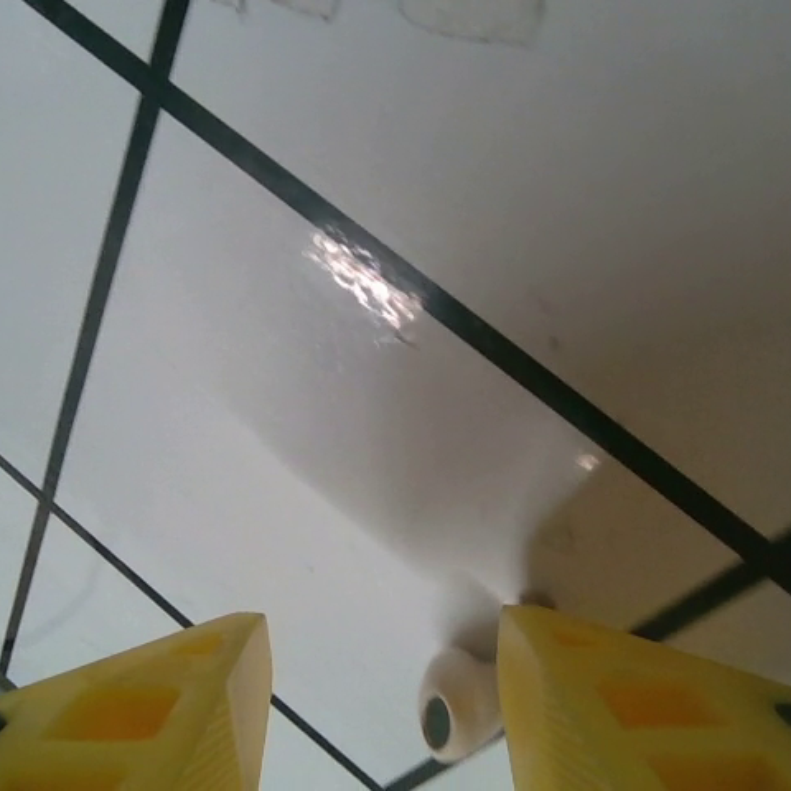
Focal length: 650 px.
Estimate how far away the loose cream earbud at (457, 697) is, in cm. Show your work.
Actual span ≈ 1.7 cm
Opposite edges: (451, 646), (466, 757)
Span in pixels = √((466 − 451)² + (757 − 646)²) = 112 px
Depth = focal length × actual span ÷ span in pixels = 650 × 1.7 ÷ 112 = 9.9 cm
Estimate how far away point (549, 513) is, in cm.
8.9
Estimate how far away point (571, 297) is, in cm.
7.5
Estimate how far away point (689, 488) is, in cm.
7.9
